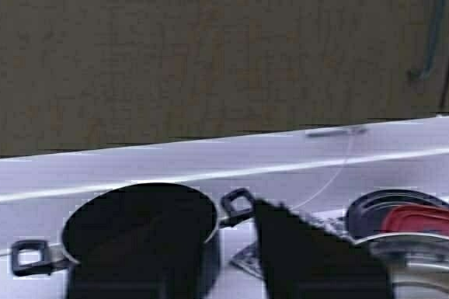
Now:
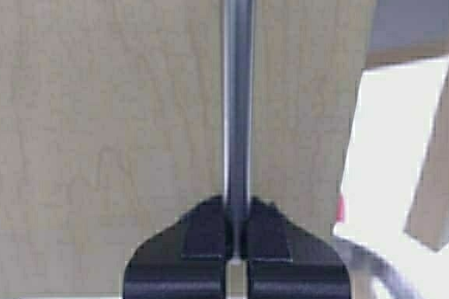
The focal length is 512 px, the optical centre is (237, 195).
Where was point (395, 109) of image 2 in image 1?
out of view
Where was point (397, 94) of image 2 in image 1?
out of view
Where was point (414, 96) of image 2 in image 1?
out of view
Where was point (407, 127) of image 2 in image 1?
out of view
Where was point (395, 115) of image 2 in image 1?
out of view
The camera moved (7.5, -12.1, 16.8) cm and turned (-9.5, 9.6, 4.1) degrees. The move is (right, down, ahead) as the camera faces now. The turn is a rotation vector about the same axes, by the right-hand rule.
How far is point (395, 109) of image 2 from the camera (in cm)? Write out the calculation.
Match in image 1: out of view, so can't triangulate
Depth ≈ 76.2 cm
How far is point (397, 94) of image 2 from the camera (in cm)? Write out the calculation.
Match in image 1: out of view, so can't triangulate
Depth ≈ 74.8 cm
